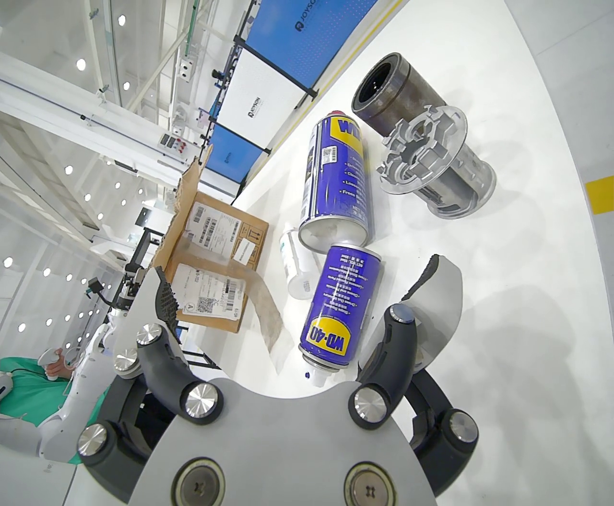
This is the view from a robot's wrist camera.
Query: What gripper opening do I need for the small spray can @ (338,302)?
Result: 44 mm
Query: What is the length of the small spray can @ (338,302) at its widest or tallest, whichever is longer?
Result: 125 mm
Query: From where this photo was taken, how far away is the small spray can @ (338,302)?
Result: 179 mm
